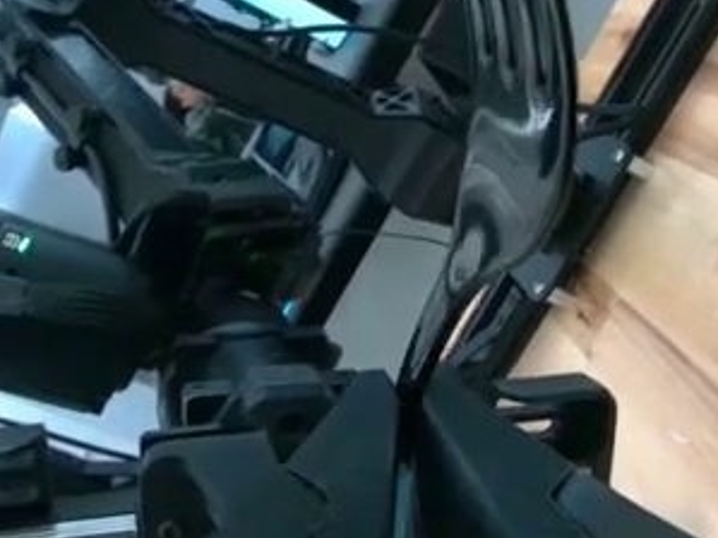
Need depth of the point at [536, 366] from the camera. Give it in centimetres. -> approx. 57 cm
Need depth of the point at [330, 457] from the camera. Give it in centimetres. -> approx. 8 cm
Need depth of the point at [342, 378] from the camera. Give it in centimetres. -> approx. 21 cm
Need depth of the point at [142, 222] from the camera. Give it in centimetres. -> approx. 28 cm
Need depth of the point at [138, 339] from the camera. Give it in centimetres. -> approx. 26 cm
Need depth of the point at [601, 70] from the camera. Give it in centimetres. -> approx. 64 cm
